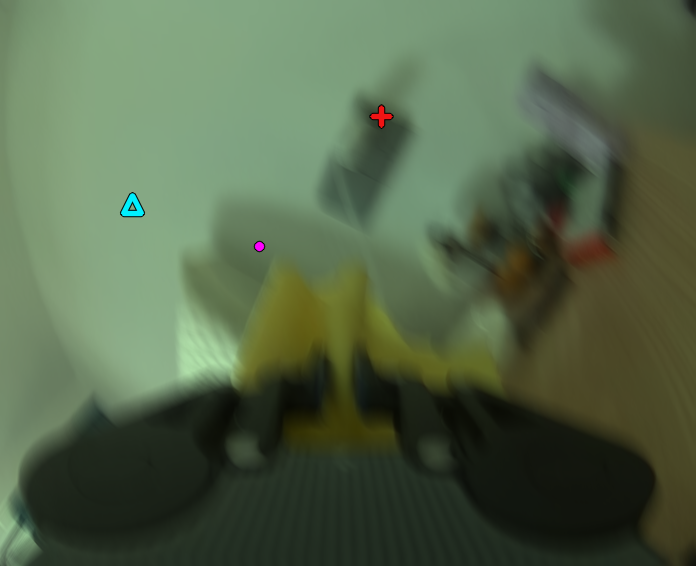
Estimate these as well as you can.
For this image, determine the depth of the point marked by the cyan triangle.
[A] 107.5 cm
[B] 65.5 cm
B
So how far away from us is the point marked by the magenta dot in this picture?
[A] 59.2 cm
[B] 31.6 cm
A
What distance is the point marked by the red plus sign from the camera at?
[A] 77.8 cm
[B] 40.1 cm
B
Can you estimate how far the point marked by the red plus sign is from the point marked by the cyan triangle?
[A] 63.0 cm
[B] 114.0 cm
A
